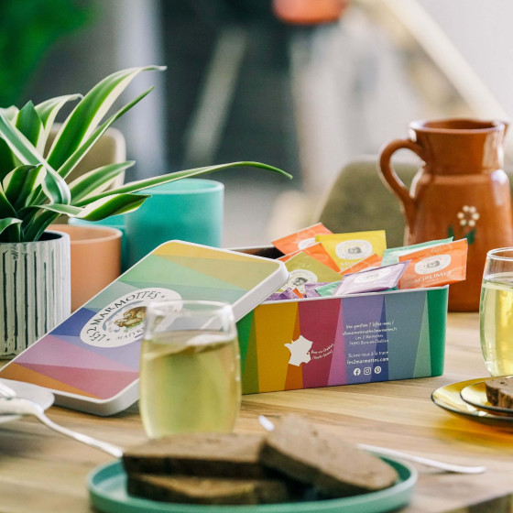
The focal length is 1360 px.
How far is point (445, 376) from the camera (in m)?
1.231
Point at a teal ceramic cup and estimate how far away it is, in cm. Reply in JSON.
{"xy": [176, 216], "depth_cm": 140.3}
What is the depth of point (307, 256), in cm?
133.2
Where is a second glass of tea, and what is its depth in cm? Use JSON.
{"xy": [189, 368], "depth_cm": 97.1}
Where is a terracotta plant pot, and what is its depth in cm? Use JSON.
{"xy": [92, 259], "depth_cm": 137.5}
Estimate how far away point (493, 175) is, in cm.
149.4
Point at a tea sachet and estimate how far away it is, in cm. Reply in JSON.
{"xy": [372, 279], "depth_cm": 123.6}
